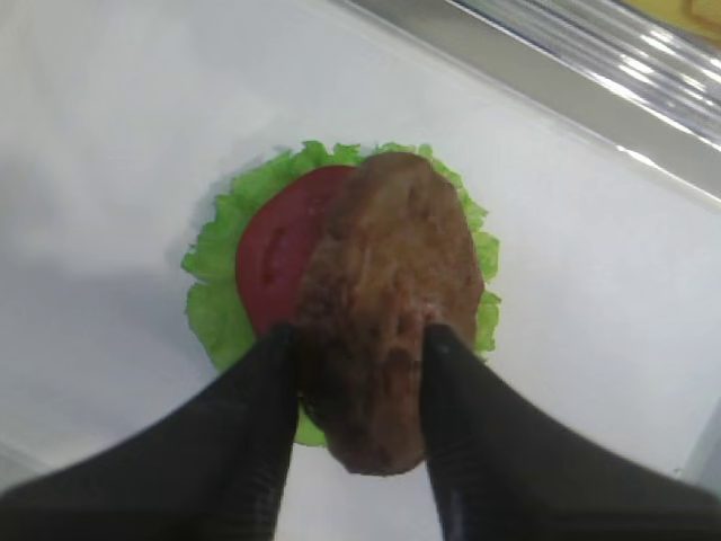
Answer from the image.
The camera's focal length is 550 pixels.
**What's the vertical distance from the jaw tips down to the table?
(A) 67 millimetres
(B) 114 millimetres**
B

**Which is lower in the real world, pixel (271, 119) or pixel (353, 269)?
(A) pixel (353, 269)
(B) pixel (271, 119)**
B

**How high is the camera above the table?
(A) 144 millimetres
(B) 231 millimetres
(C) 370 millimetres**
B

